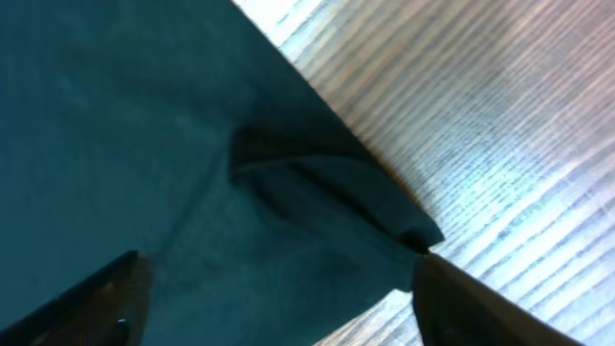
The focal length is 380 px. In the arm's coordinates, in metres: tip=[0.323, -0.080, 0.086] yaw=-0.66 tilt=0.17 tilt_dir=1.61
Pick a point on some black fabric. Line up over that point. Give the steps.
Black fabric: pixel (121, 128)
Where the gripper would land: (302, 149)
Offset right in the image ≈ -0.095 m
Offset up in the image ≈ 0.006 m
Image right, in the arm's axes = (cos(yaw), sin(yaw)) = (cos(-0.66), sin(-0.66)) = (0.790, -0.613)
Image up, in the arm's axes = (-sin(yaw), cos(yaw)) = (0.613, 0.790)
Move = offset right × image right + offset up × image up = -0.095 × (0.790, -0.613) + 0.006 × (0.613, 0.790) = (-0.071, 0.063) m
Goal = tip + move = (0.323, -0.080) + (-0.071, 0.063) = (0.252, -0.017) m
Distance to move = √((-0.071)² + 0.063²) = 0.095 m
Lined up before moving (within 0.02 m)? 0.095 ≥ 0.02, so no
